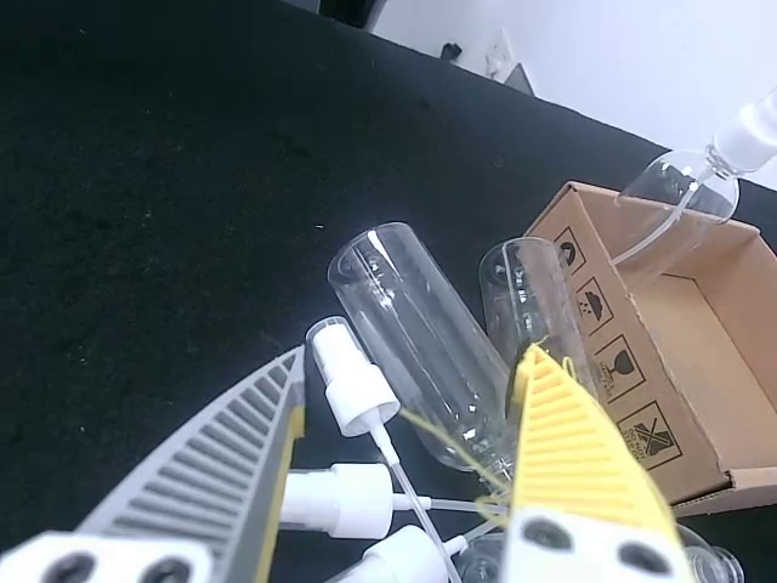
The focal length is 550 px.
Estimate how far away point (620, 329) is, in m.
0.25
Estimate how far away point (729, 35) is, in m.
0.90
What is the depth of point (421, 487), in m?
0.20
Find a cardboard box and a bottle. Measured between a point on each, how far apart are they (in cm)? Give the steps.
Cardboard box: at (681, 349), depth: about 31.8 cm
Bottle: at (692, 187), depth: about 24.9 cm
Offset across the image: about 8.7 cm
Depth offset = 31.8 - 24.9 = 6.9 cm
Total distance = sqrt(offset across the image^2 + depth offset^2) = sqrt(8.7^2 + 6.9^2) = 11.1 cm
